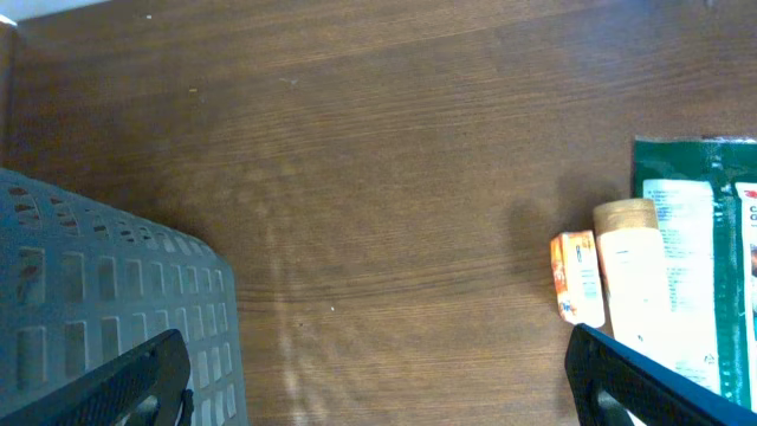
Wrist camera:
* **left or right from the fingertips to the grey plastic basket at (111, 278):** left
* **the grey plastic basket at (111, 278) forward distance from tips along the approach axis (millimeters):** 111
